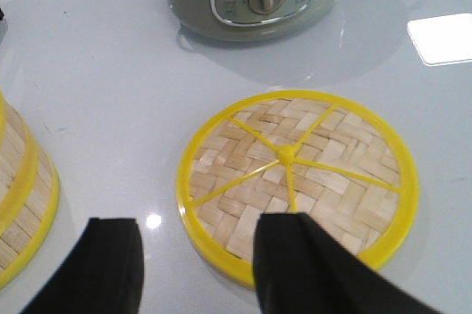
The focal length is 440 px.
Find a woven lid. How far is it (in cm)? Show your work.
Position in the image: (310, 152)
Edge pixels: (178, 201), (414, 167)
Size in the image = sqrt((414 - 178)**2 + (201 - 167)**2) = 238 px
Real size ~ 21.6 cm
Depth = focal length * real size / size in the image = 440 * 21.6 / 238 = 39.9 cm
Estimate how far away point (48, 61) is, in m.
0.641
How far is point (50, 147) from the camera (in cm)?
52.7
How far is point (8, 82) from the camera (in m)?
0.628
